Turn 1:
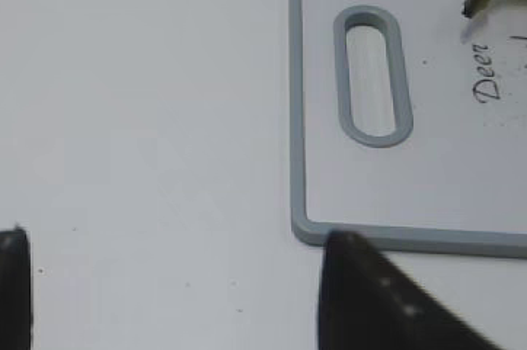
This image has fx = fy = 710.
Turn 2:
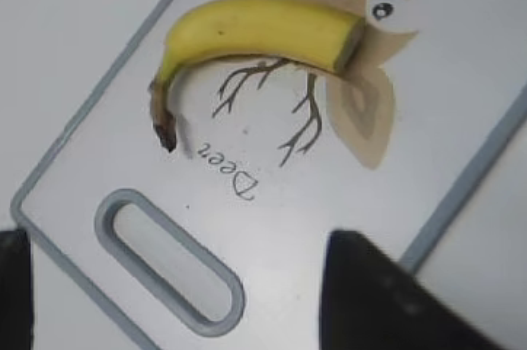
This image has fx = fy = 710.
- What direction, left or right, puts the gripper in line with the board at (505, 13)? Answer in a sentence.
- It's right for the board at (505, 13).
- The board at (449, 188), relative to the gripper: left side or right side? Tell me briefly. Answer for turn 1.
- Right for the board at (449, 188).
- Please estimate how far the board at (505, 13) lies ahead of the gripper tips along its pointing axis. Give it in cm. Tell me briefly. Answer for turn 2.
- Around 28.0 centimeters forward.
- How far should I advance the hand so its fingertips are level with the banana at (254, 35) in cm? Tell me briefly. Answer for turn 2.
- 29.6 centimeters more.
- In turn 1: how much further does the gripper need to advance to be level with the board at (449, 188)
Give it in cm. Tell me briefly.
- About 23.4 centimeters along the axis.
